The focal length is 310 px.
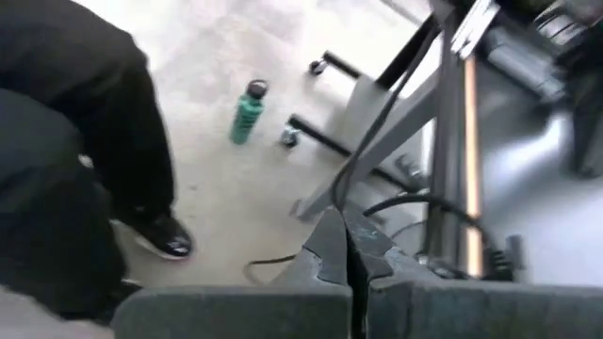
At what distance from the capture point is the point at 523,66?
35.2 centimetres

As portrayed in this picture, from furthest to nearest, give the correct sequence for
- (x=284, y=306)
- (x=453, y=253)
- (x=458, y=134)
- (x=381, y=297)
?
(x=458, y=134)
(x=453, y=253)
(x=381, y=297)
(x=284, y=306)

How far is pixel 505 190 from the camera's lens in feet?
0.844

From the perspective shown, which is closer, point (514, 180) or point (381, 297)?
point (381, 297)

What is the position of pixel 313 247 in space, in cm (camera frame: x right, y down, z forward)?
(0.2, 1.9, 7.5)

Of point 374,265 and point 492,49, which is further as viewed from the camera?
point 492,49

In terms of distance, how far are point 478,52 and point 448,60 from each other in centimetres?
5.0

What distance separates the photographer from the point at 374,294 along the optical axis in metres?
0.061

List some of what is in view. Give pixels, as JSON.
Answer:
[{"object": "green bottle", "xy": [247, 112]}]

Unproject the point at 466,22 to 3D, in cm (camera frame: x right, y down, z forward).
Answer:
(19.1, -17.4, 35.3)

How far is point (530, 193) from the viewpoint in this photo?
269 mm

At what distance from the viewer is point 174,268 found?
85.7 cm

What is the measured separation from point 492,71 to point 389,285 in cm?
38.5

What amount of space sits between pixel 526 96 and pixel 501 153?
132 mm

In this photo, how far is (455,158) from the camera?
24.5cm

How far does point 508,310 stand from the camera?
0.112 ft

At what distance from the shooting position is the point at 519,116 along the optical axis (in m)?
0.328
